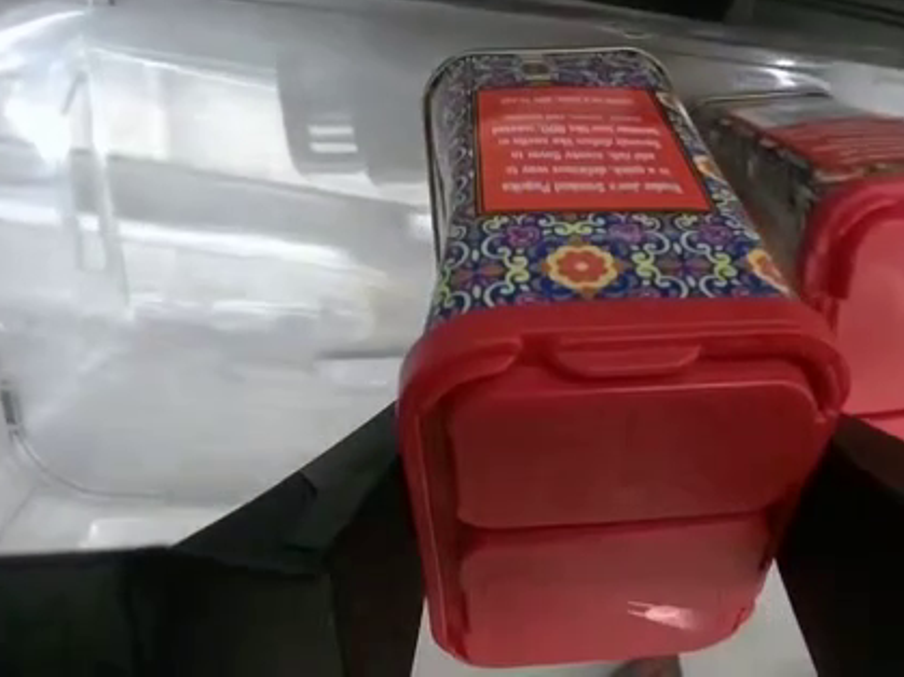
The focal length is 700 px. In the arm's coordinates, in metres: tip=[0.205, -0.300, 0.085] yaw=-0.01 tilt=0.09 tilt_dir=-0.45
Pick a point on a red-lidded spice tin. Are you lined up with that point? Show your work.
Red-lidded spice tin: pixel (590, 356)
Going straight down, the gripper lands at: (600, 410)
Offset right in the picture ≈ -0.008 m
Offset up in the picture ≈ 0.028 m
Picture right, in the arm's axes = (cos(yaw), sin(yaw)) = (cos(-0.01), sin(-0.01)) = (1.000, -0.010)
Picture up, in the arm's axes = (-sin(yaw), cos(yaw)) = (0.010, 1.000)
Move = offset right * picture right + offset up * picture up = -0.008 * (1.000, -0.010) + 0.028 * (0.010, 1.000) = (-0.008, 0.028) m
New position = tip + move = (0.205, -0.300) + (-0.008, 0.028) = (0.197, -0.272) m
Length of the move = sqrt((-0.008)^2 + 0.028^2) = 0.029 m
Lined up (within 0.02 m)? 0.029 >= 0.02, so no
